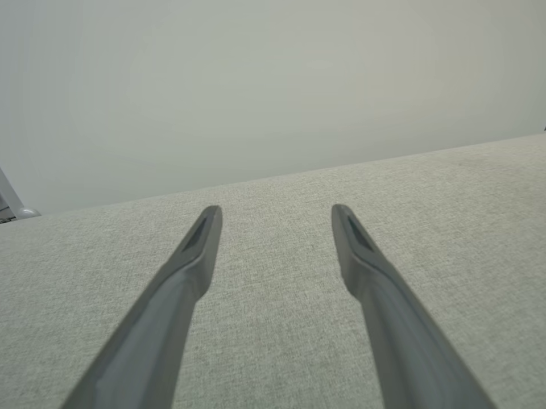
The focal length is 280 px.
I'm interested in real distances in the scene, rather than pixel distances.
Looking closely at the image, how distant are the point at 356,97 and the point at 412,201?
0.316m

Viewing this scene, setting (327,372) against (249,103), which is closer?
(327,372)

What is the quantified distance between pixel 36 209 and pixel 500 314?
28.13 inches

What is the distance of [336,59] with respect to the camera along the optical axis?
0.463 m

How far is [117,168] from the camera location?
51.0 cm

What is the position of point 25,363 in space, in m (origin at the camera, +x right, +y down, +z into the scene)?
(-0.138, 0.089, 0.146)

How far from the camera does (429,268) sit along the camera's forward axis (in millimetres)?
186

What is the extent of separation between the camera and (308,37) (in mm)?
435

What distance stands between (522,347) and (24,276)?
324 millimetres

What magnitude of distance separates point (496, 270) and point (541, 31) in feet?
1.970

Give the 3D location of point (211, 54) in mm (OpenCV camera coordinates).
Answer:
(-98, -239, 427)

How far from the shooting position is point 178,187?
55.1 cm

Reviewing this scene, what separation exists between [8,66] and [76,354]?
0.481 m

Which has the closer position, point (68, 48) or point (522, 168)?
point (522, 168)

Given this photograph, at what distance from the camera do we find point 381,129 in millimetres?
551

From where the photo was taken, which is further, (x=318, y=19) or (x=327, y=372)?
(x=318, y=19)

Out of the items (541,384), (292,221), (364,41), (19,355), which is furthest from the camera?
(364,41)

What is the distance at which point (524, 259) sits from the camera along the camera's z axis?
187mm

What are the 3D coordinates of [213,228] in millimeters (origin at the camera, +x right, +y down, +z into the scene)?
(-20, 8, 93)

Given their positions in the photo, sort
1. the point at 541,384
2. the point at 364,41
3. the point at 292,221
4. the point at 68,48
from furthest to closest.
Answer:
the point at 364,41 → the point at 68,48 → the point at 292,221 → the point at 541,384

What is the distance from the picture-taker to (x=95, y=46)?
0.395 meters

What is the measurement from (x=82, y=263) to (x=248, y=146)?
36.6cm

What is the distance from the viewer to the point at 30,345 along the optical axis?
15.5 cm
